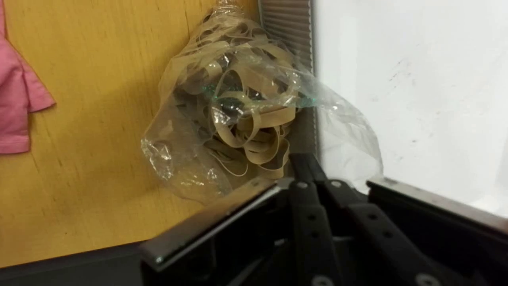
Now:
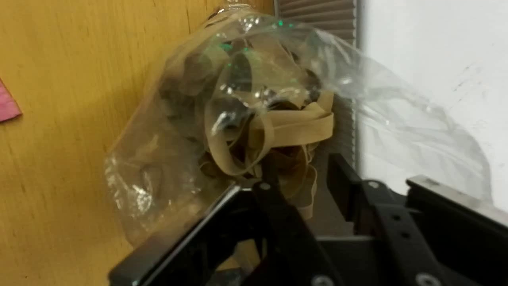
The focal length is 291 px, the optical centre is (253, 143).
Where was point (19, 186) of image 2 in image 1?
[56, 161]
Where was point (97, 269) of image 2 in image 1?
[122, 226]
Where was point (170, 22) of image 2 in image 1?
[171, 22]
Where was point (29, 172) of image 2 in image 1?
[64, 150]
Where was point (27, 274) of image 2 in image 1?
[66, 231]
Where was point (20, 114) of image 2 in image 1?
[55, 103]
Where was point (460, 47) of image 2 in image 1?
[391, 48]
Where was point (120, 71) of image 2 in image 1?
[132, 65]
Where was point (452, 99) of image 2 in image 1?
[388, 87]
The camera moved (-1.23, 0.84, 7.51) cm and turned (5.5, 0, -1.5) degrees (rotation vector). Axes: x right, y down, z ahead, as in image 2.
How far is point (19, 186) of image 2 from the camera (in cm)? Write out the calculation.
Match in image 1: (56, 161)
Lens distortion: small
With the camera's turn undone = (56, 161) rotated by (-5.5, 0, 1.5) degrees = (53, 184)
Shift in x = 53 - 19 = 34 px
Pixels from centre = 53 - 253 = -200 px
Depth = (focal length · move right - pixels from centre · move ahead) / shift = (291 · (-1.23) - (-200) · 7.51) / 34 = (-357.93 - (-1502)) / 34 = 1144.07 / 34 = 33.6 cm
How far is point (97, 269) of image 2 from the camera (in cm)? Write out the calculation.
Match in image 1: (122, 226)
Lens distortion: small
With the camera's turn undone = (122, 226) rotated by (-5.5, 0, 1.5) degrees = (115, 254)
Shift in x = 115 - 97 = 18 px
Pixels from centre = 115 - 253 = -138 px
Depth = (focal length · move right - pixels from centre · move ahead) / shift = (291 · (-1.23) - (-138) · 7.51) / 18 = (-357.93 - (-1036.38)) / 18 = 678.45 / 18 = 37.7 cm
